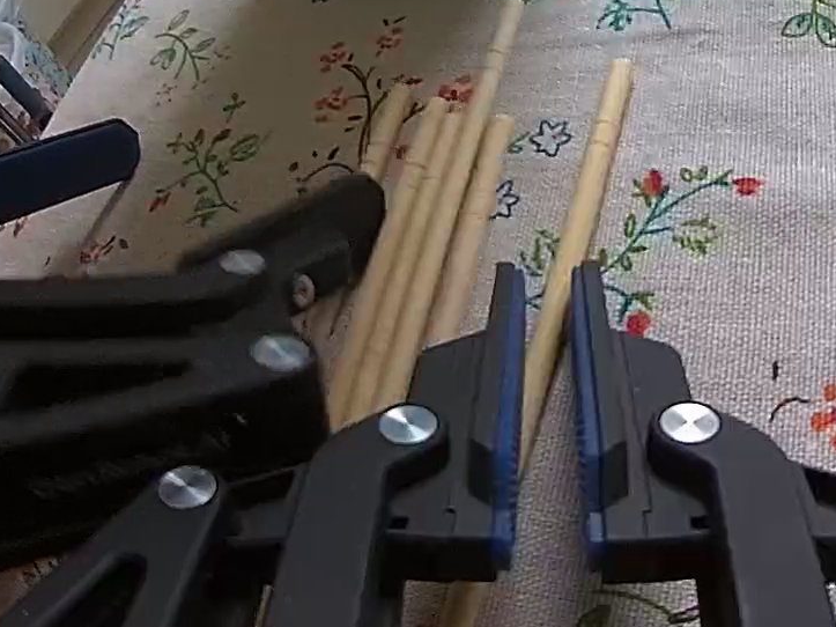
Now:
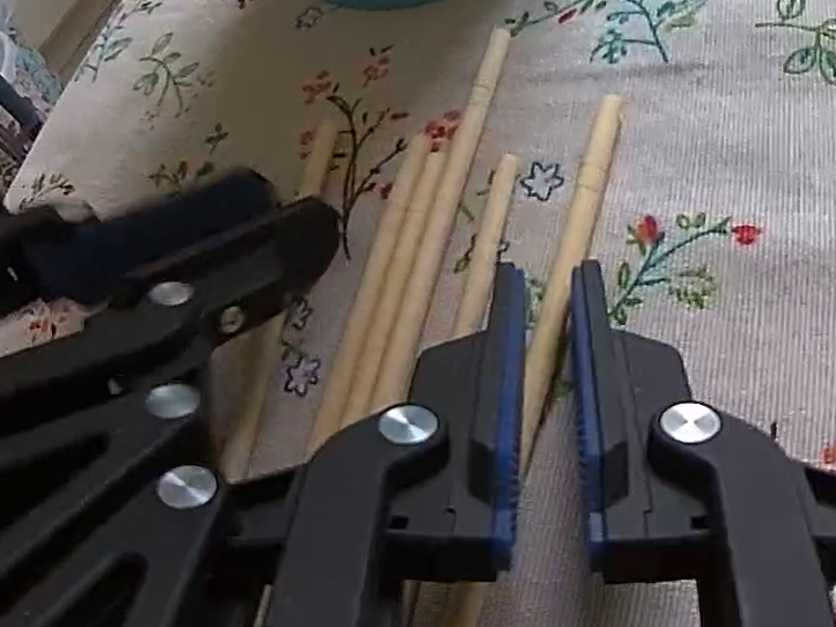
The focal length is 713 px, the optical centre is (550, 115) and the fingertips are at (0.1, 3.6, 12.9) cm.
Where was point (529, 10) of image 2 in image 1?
out of view
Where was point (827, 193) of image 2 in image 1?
[823, 148]
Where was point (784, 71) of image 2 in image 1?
[782, 35]
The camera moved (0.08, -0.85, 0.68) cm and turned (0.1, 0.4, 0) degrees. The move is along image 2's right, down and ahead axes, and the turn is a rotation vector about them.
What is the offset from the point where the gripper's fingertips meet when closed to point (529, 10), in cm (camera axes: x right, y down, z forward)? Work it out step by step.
In image 1: out of view, so can't triangulate
Depth ≈ 18.4 cm
Right of the camera = (x - centre x) × depth / focal length = (529 - 550) × 18.4 / 713 = -0.5 cm
Down from the camera = (y - centre y) × depth / focal length = (10 - 115) × 18.4 / 713 = -2.7 cm
From the fingertips = (right, down, depth) - fingertips = (-0.5, -2.7, 18.4) - (0.1, 3.6, 12.9) = (-0.6, -6.3, 5.5) cm
Would the fingertips close on that exact spot? no
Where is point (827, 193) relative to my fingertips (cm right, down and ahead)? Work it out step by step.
In image 1: (823, 148)
Lens distortion: too large to triangulate
Depth ≈ 12.9 cm
Right of the camera ≈ 5.3 cm
Down from the camera ≈ 1.5 cm
From the fingertips = (right, down, depth) - fingertips = (5.3, 1.5, 12.9) - (0.1, 3.6, 12.9) = (5.2, -2.1, 0.0) cm
Would the fingertips close on that exact spot? no
